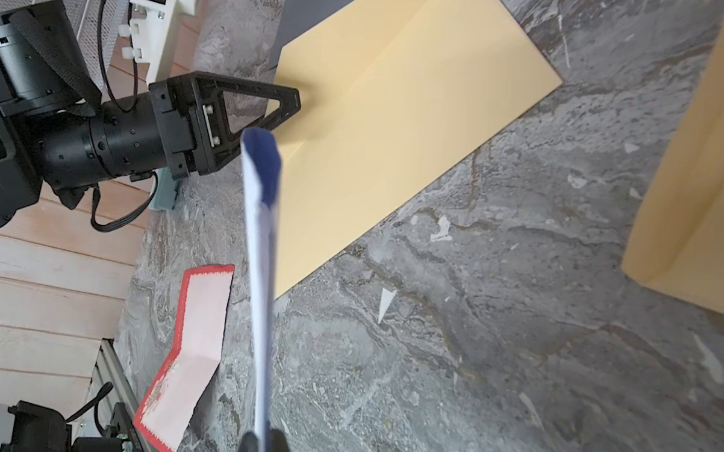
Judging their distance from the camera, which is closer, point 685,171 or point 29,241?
point 685,171

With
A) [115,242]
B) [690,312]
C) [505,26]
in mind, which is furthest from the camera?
[115,242]

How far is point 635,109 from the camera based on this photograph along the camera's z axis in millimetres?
183

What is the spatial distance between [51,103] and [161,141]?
0.252 feet

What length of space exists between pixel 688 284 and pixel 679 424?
0.04 metres

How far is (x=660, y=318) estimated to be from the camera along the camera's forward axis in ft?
0.53

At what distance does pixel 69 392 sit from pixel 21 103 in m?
0.62

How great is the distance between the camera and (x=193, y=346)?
405 millimetres

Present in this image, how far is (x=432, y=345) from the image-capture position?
21.5 centimetres

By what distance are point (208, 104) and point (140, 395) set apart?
0.41 m

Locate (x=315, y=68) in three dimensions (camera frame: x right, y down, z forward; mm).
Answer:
(-37, -110, 301)

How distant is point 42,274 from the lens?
0.58 m

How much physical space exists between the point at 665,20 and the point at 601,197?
66 mm

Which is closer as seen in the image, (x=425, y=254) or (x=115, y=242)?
(x=425, y=254)

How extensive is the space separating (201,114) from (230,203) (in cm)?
18.2

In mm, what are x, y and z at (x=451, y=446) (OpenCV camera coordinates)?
(37, 93, 197)

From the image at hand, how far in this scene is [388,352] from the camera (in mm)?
233

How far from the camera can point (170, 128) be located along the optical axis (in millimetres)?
252

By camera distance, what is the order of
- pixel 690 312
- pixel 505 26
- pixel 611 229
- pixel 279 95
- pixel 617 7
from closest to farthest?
pixel 690 312 < pixel 611 229 < pixel 617 7 < pixel 505 26 < pixel 279 95

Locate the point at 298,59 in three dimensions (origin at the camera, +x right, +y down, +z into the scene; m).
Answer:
(-0.049, -0.114, 0.294)

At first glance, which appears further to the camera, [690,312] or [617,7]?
[617,7]

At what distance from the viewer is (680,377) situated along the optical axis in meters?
0.15

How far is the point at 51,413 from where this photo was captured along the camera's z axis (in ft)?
1.21
